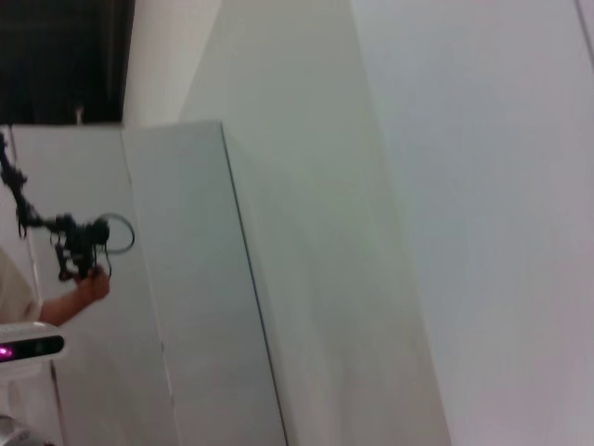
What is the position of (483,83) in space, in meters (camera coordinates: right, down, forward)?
(0.199, -0.157, 0.627)

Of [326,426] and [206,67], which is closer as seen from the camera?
[326,426]

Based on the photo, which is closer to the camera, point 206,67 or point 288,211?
point 288,211

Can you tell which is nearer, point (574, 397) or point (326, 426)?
point (574, 397)

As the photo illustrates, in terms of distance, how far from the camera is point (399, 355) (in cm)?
105.4

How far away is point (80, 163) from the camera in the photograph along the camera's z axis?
1699 millimetres

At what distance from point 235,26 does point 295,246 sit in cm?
64.7

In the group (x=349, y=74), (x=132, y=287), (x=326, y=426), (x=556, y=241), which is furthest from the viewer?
(x=132, y=287)

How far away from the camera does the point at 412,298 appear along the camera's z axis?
38.79 inches

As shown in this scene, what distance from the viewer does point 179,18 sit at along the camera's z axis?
2079mm

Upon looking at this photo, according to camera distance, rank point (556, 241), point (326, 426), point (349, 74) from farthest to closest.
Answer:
point (326, 426) → point (349, 74) → point (556, 241)

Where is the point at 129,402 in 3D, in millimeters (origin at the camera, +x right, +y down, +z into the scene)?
(-528, 541, 1723)

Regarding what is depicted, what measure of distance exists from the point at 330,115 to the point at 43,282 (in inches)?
40.93

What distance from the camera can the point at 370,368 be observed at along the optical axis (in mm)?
1165

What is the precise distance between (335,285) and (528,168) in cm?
70.9

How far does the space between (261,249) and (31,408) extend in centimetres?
82.1

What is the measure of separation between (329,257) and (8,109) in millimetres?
3411

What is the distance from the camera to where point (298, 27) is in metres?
1.22

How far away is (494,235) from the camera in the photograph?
655 mm

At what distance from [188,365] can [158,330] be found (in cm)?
14.6

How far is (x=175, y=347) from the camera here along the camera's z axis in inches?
69.24

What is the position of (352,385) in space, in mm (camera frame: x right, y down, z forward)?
(109, 357, 1256)

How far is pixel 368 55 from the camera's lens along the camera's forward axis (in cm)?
83.0
